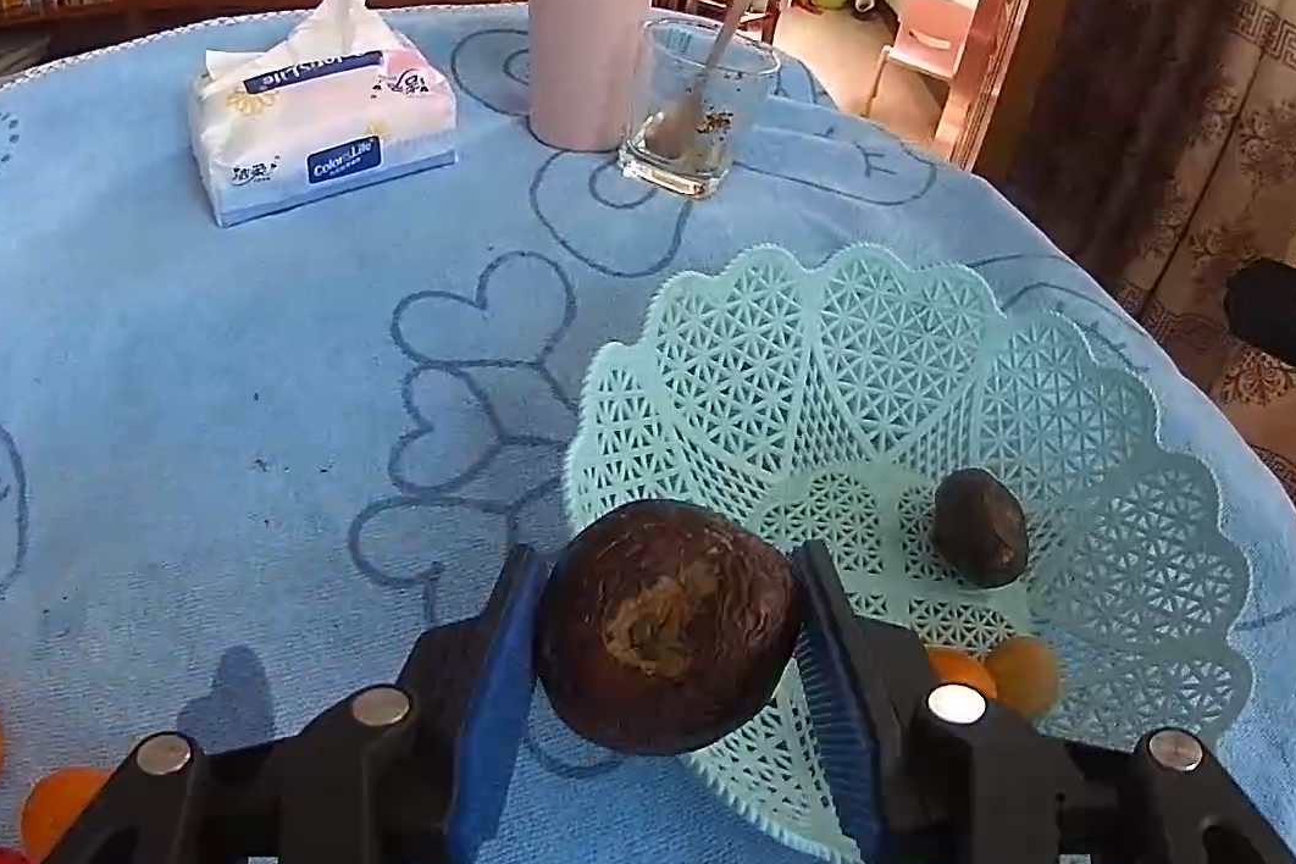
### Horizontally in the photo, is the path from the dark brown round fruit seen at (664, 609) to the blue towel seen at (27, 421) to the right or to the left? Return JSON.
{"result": "left"}

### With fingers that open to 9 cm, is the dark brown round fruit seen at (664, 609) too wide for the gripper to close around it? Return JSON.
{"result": false}

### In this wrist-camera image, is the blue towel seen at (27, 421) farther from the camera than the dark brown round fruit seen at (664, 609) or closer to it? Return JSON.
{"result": "farther"}

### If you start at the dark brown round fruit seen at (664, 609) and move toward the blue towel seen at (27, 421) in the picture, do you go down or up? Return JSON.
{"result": "up"}

